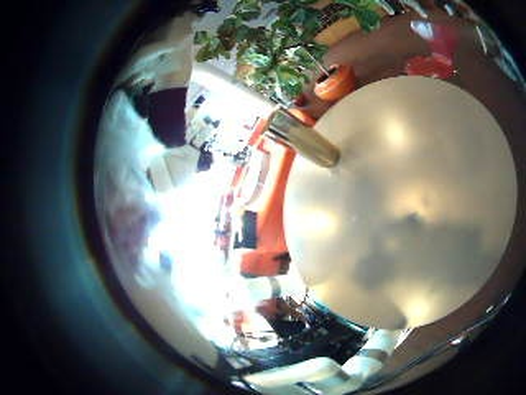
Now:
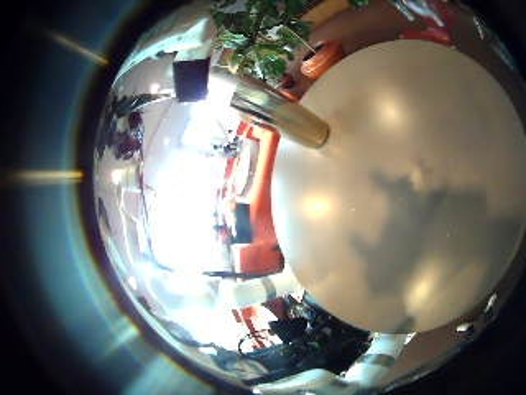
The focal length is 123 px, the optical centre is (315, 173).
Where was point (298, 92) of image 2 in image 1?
[311, 112]
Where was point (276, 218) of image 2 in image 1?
[288, 224]
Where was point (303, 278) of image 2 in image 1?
[308, 277]
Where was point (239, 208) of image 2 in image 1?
[247, 215]
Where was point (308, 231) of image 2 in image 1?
[316, 235]
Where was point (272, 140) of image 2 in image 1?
[285, 156]
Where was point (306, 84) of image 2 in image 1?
[319, 106]
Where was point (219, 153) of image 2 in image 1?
[228, 161]
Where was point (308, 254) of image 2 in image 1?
[315, 255]
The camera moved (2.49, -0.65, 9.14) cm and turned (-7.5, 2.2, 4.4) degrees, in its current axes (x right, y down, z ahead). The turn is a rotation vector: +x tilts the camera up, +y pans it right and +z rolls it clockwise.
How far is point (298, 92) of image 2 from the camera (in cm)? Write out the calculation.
Match in image 1: (311, 112)
Lens distortion: too large to triangulate
Depth ~ 212.5 cm
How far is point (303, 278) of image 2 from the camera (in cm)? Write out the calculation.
Match in image 1: (308, 277)
Lens distortion: too large to triangulate
Depth ~ 31.6 cm
